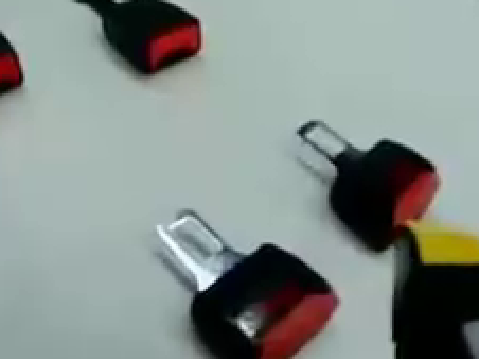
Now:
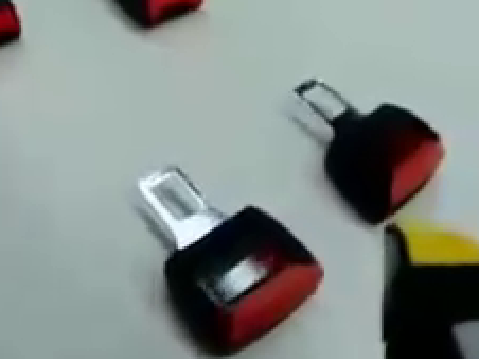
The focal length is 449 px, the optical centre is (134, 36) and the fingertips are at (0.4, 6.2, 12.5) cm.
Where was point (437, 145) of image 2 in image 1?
[433, 176]
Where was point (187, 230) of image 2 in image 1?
[208, 271]
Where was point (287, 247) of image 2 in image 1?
[305, 279]
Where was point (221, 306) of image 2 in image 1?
[250, 339]
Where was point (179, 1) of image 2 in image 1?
[178, 47]
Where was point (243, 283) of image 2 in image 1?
[268, 316]
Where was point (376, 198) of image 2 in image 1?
[380, 228]
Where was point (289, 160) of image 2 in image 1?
[295, 198]
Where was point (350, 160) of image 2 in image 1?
[354, 195]
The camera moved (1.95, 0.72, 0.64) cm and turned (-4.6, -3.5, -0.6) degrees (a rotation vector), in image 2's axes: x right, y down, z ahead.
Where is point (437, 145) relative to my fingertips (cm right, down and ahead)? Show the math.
Match in image 1: (433, 176)
Lens distortion: too large to triangulate
Depth by eye ≈ 17.4 cm
Right of the camera ≈ 14.4 cm
Down from the camera ≈ 5.2 cm
Offset = (right, down, depth) − fingertips = (14.4, 5.2, 17.4) − (0.4, 6.2, 12.5) = (14.0, -1.0, 4.9) cm
Would the fingertips close on that exact spot? no
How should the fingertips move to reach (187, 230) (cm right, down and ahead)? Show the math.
Match in image 1: (208, 271)
Lens distortion: too large to triangulate
Depth by eye ≈ 18.4 cm
Right of the camera ≈ 2.3 cm
Down from the camera ≈ 8.6 cm
Offset = (right, down, depth) − fingertips = (2.3, 8.6, 18.4) − (0.4, 6.2, 12.5) = (1.9, 2.4, 5.9) cm
Would the fingertips close on that exact spot? no
